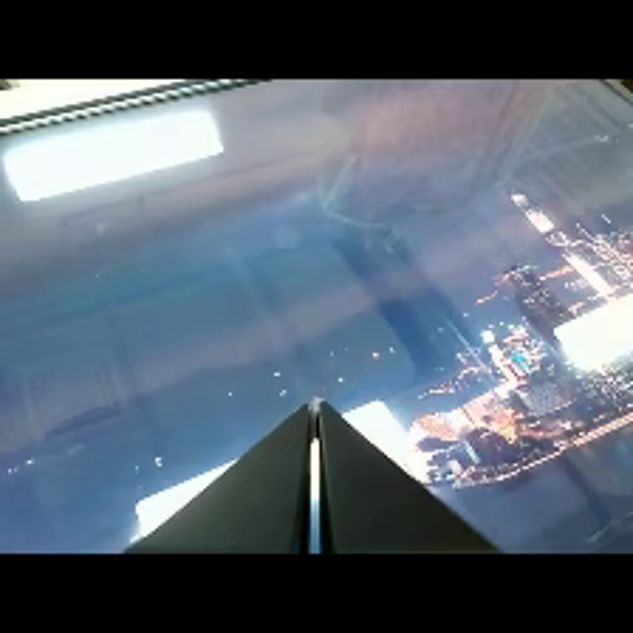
the spot at (442, 233) distance to camera = 775 mm
camera range gap the spot at (46, 108) over the spot at (43, 343) = 197 mm
the spot at (46, 108) to the spot at (442, 233) straight line = 503 mm
the spot at (586, 453) distance to camera = 626 mm
the spot at (467, 168) distance to camera = 846 mm
nearest to cam (the spot at (408, 151)|the spot at (419, 309)) = the spot at (419, 309)
